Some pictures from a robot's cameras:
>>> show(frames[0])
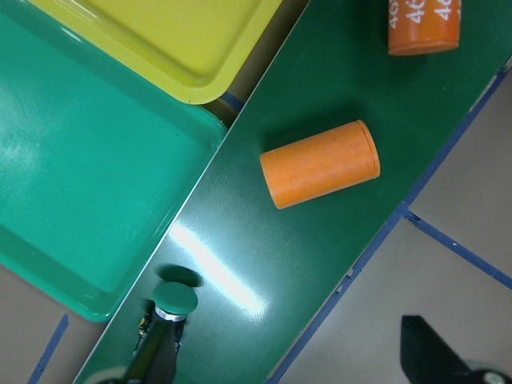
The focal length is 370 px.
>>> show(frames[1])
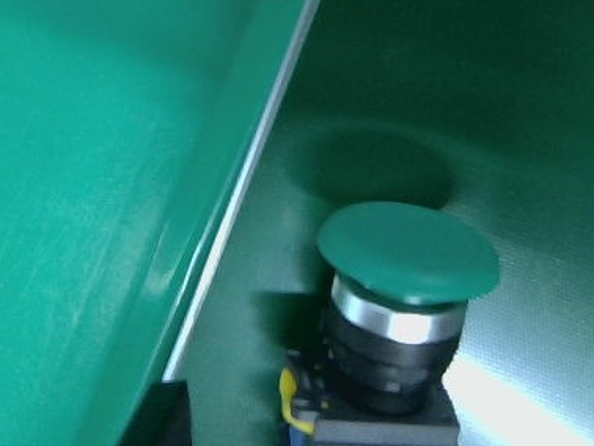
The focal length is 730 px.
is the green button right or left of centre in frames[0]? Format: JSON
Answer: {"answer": "left"}
